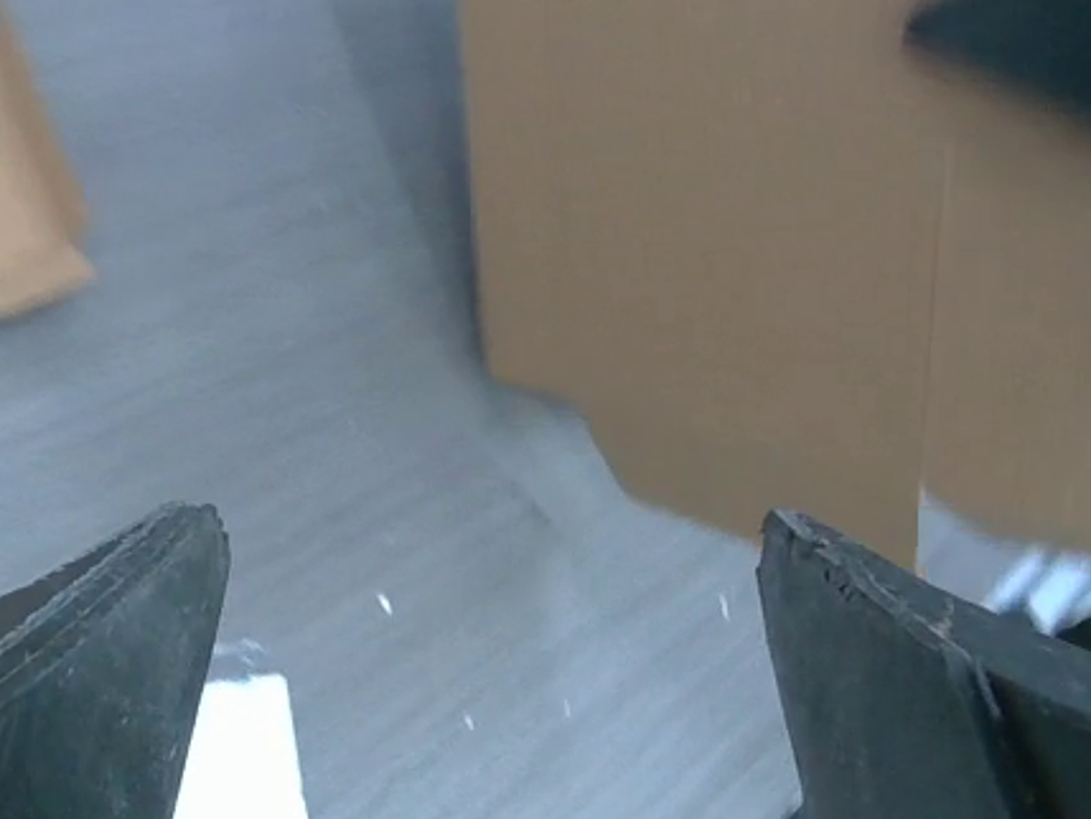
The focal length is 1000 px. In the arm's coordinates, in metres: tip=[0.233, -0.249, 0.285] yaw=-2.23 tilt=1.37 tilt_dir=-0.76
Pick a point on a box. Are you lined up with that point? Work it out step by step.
Box: at (825, 278)
Spot straight below the gripper: (180, 760)
Offset right in the picture ~ 0.152 m
Offset up in the picture ~ 0.133 m
Picture right, in the arm's axes = (cos(yaw), sin(yaw)) = (cos(-2.23), sin(-2.23)) = (-0.612, -0.790)
Picture up, in the arm's axes = (-sin(yaw), cos(yaw)) = (0.790, -0.612)
Move = offset right * picture right + offset up * picture up = 0.152 * (-0.612, -0.790) + 0.133 * (0.790, -0.612) = (0.012, -0.201) m
New position = tip + move = (0.233, -0.249) + (0.012, -0.201) = (0.245, -0.450) m
Length of the move = sqrt(0.012**2 + (-0.201)**2) = 0.201 m
Lined up (within 0.02 m)? 0.201 >= 0.02, so no
